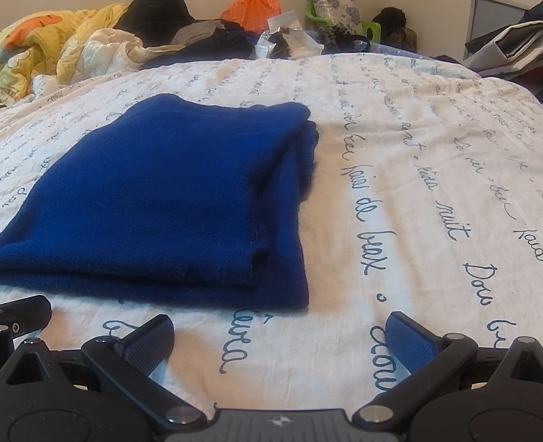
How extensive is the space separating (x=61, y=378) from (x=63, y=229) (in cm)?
15.1

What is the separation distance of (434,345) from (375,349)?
0.170ft

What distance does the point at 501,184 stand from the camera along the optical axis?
0.822 ft

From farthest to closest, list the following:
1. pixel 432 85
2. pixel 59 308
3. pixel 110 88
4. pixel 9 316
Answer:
1. pixel 110 88
2. pixel 432 85
3. pixel 59 308
4. pixel 9 316

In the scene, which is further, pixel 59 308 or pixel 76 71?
pixel 76 71

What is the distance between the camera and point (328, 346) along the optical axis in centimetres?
13.7

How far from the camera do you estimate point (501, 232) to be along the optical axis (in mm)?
196

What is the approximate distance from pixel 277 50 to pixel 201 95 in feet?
1.509

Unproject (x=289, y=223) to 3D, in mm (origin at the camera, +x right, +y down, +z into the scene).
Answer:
(10, 1, 179)

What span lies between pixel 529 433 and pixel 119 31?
1.065 metres

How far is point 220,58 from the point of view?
30.83 inches

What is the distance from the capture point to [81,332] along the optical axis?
0.143m

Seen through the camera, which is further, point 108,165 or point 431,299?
point 108,165

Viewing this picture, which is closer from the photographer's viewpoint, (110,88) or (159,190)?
(159,190)

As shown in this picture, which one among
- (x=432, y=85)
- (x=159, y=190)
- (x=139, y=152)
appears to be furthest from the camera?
(x=432, y=85)

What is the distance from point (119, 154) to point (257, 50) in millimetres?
724

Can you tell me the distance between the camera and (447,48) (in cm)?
206.5

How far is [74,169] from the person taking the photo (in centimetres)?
22.8

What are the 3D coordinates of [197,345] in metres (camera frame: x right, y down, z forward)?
(-0.034, 0.057, 0.140)

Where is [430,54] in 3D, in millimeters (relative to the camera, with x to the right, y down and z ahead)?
(1311, -1413, 2251)

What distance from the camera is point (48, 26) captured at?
2.316 ft

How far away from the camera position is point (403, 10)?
2.320 metres

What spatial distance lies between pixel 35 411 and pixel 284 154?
211mm
